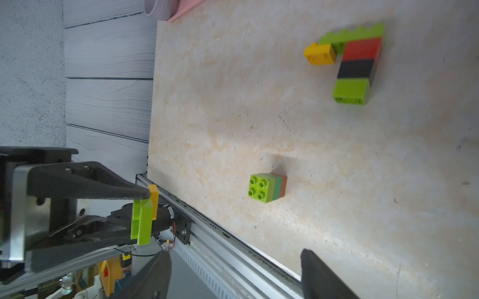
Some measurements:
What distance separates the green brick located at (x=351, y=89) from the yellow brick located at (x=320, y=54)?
0.061 metres
